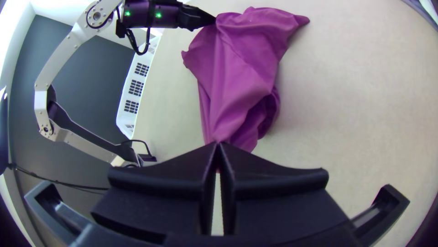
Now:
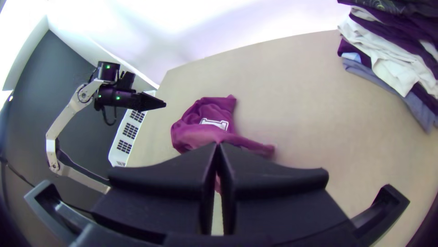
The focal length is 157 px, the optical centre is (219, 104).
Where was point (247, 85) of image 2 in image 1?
[284, 0]
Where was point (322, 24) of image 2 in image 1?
out of view
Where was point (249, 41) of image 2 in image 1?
out of view
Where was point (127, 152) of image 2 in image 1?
[135, 112]
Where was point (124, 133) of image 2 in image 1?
[130, 91]
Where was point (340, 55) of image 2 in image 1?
out of view
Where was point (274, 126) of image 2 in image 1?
[334, 42]
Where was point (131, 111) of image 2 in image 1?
[135, 66]
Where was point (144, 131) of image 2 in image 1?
[152, 79]
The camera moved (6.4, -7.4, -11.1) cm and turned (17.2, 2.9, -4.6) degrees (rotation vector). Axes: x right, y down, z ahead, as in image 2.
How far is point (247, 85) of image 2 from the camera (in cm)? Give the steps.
Match in image 1: (284, 0)
Lens distortion: too large to triangulate
Depth ≈ 44.9 cm
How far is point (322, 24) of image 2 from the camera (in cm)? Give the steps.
Match in image 1: out of view, so can't triangulate
Depth ≈ 37.6 cm
